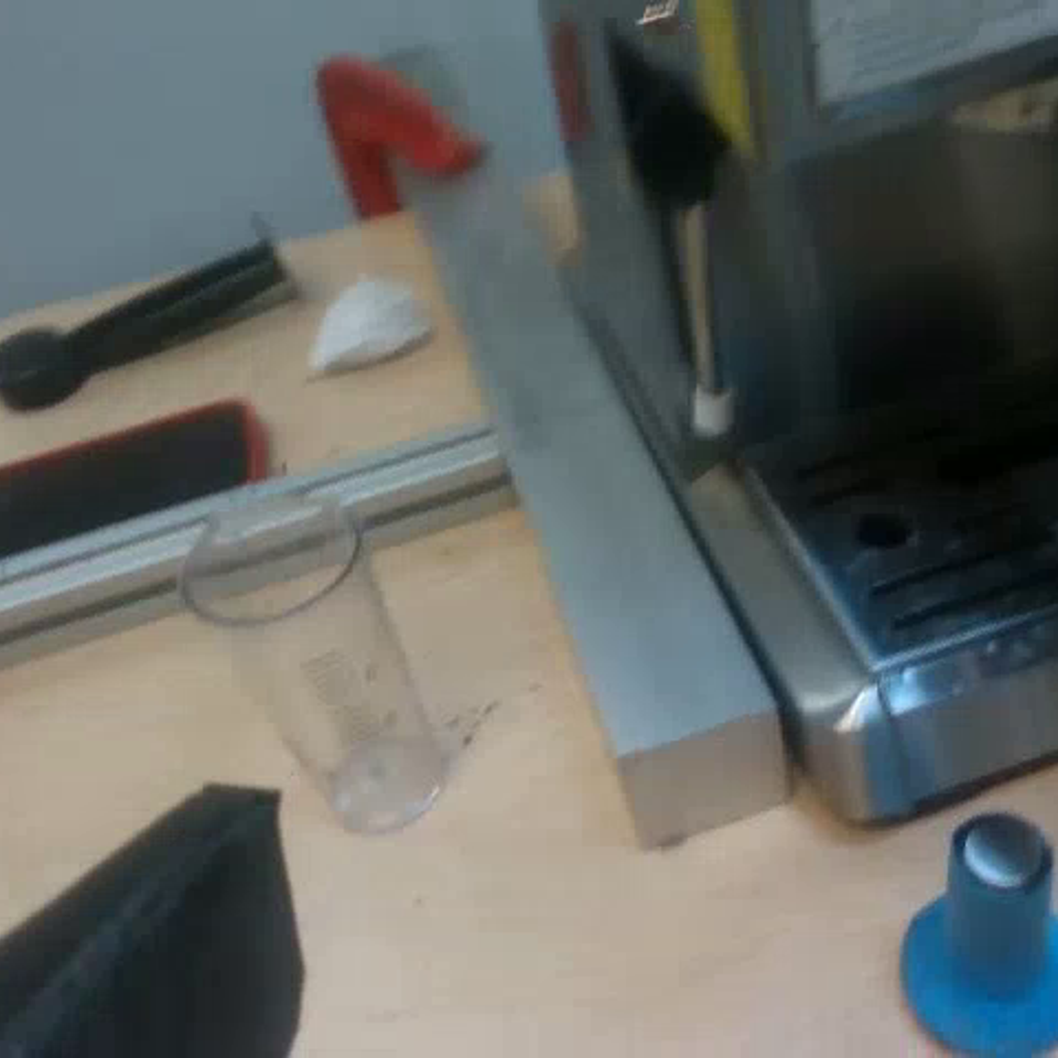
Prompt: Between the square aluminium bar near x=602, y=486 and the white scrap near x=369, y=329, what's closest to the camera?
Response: The square aluminium bar.

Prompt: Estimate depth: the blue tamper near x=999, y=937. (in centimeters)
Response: About 33.9 centimeters from the camera.

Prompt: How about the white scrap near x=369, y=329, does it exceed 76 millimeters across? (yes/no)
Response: No.

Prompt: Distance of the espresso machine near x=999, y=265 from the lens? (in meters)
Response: Approximately 0.460 meters.

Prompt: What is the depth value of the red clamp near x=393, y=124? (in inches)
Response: Maybe 26.3 inches.

